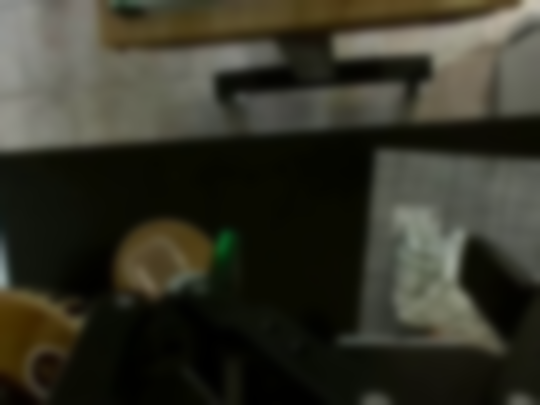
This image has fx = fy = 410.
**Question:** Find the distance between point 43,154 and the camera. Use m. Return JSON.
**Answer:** {"result_m": 0.655}

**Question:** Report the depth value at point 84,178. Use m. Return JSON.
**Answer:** {"result_m": 0.649}

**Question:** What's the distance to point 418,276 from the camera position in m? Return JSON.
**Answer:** {"result_m": 0.512}

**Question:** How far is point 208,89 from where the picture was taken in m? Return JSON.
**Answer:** {"result_m": 1.260}

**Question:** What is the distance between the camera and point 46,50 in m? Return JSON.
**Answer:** {"result_m": 1.338}

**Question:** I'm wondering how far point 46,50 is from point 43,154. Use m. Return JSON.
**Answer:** {"result_m": 0.877}

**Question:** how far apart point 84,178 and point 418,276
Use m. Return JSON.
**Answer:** {"result_m": 0.512}

